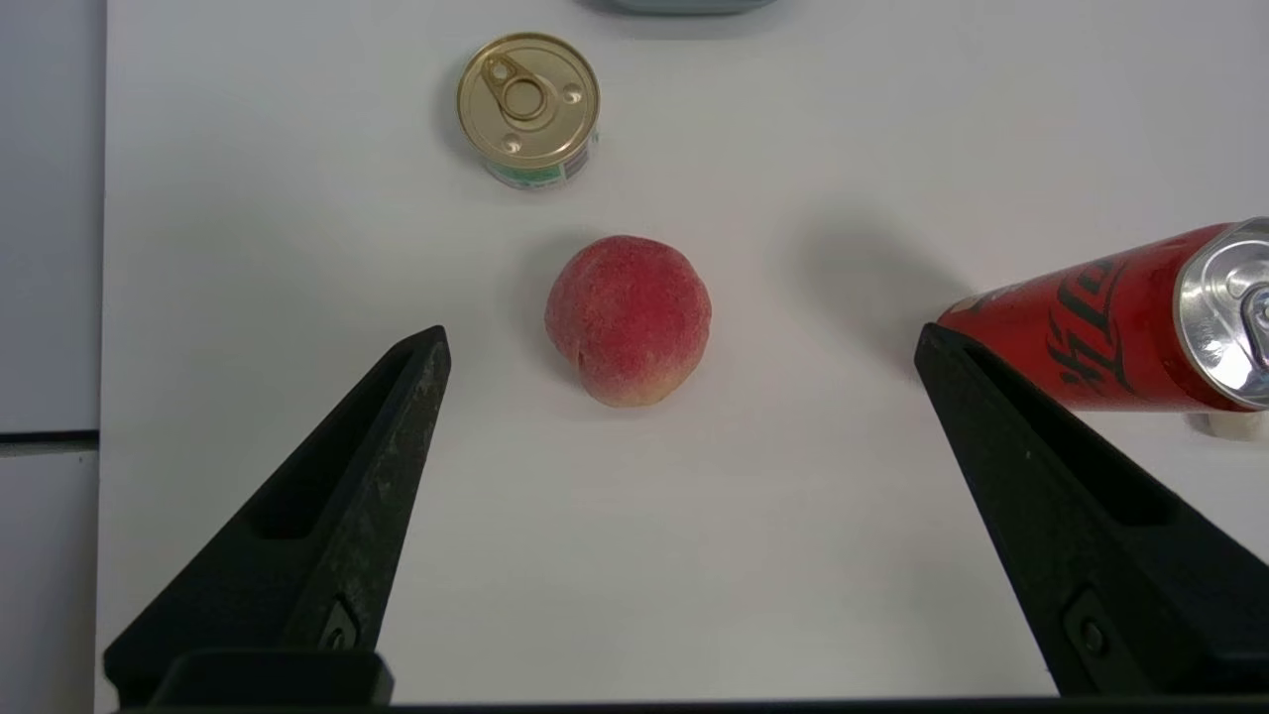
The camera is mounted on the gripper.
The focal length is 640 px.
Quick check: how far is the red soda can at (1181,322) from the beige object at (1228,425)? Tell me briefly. My estimate is 210 millimetres.
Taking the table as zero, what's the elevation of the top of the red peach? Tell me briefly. It reaches 75 millimetres.
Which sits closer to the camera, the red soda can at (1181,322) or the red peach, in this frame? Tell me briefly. The red soda can, it seems.
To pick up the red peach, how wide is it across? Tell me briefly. I'd put it at 63 millimetres.
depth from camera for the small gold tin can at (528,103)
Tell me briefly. That's 297 millimetres.
